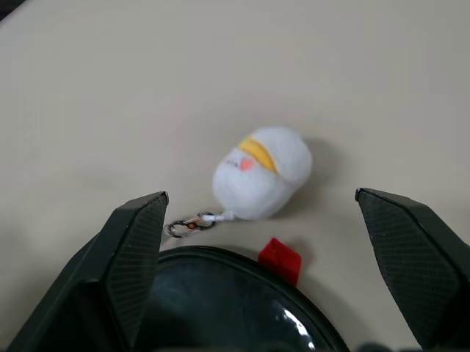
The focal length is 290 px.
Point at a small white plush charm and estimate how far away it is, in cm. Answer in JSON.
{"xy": [261, 172], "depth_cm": 16.4}
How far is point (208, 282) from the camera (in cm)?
16.6
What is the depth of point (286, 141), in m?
0.169
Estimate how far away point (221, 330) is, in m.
0.157
